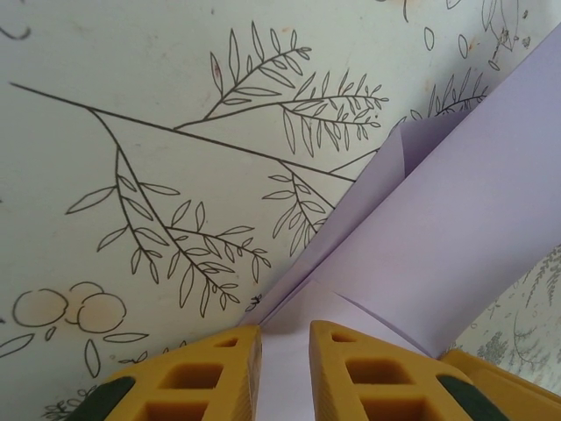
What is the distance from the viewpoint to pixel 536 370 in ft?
0.881

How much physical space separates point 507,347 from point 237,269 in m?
0.213

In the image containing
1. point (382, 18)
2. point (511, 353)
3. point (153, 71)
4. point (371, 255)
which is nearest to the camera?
point (153, 71)

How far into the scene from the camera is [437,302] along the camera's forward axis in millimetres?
139

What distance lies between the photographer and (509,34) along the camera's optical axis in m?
0.108

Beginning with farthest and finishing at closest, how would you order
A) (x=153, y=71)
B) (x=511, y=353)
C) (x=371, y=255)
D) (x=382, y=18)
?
(x=511, y=353), (x=371, y=255), (x=382, y=18), (x=153, y=71)

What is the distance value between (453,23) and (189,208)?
0.086 meters

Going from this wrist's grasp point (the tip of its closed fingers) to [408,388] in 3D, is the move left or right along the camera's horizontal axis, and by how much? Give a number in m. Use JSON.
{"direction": "right", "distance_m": 0.021}

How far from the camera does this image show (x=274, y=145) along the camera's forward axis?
7.7 cm

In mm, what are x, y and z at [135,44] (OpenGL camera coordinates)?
(-23, 27, -56)

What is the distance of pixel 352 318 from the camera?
0.372 feet

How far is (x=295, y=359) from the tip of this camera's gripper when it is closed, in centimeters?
1.6

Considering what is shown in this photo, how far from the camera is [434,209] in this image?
115 mm

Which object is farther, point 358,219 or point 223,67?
point 358,219

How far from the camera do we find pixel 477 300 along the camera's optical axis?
0.526 ft

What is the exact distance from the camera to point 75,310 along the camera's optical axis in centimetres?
6.6

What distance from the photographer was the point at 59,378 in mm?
69

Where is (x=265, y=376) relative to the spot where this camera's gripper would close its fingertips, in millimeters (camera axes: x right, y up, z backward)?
(-5, -14, -7)

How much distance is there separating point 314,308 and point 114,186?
6.5 centimetres

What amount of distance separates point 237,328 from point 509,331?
0.195 meters

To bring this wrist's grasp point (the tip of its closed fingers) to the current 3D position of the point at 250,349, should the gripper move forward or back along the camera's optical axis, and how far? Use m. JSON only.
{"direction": "back", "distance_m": 0.018}

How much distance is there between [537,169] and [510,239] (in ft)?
0.108

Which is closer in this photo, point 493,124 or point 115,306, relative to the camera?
point 115,306

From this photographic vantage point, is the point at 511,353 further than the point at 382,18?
Yes

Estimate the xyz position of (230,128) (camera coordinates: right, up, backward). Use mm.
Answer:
(-9, 17, -70)

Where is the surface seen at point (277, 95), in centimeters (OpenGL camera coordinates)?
(0.0, 2.4, -7.3)
